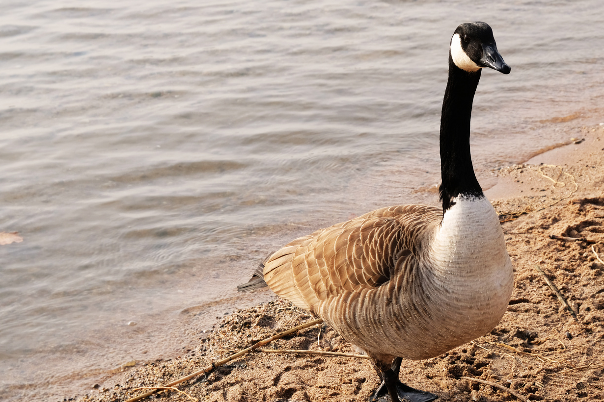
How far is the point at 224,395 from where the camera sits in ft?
15.2

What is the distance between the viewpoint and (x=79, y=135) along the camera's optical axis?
913cm

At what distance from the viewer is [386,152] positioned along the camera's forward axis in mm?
8735

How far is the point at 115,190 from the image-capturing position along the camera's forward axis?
805 cm

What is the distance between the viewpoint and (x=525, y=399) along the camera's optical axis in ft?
13.8

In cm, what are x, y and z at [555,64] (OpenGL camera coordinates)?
(392, 211, -1101)

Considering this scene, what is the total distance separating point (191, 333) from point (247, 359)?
0.84 metres

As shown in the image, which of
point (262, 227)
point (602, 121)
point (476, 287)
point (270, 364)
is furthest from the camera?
point (602, 121)

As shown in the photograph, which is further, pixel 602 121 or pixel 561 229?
pixel 602 121

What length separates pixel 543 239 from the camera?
19.4 feet

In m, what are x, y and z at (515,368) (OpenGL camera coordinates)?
(1.36, -1.07, -4.53)

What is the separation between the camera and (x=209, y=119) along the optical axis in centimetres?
956

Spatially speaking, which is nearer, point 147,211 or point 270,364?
point 270,364

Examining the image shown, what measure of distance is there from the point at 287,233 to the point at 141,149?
2.65 meters

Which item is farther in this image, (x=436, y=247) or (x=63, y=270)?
(x=63, y=270)

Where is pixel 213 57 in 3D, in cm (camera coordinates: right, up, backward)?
(-142, 229, -1138)

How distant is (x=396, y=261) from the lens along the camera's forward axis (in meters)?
3.92

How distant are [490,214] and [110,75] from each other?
8216mm

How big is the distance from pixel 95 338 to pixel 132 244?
148 centimetres

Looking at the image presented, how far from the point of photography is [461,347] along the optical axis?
15.9ft

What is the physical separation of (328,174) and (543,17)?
685cm

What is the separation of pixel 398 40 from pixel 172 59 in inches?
147

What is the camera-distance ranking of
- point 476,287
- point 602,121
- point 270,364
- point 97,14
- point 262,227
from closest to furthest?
point 476,287, point 270,364, point 262,227, point 602,121, point 97,14
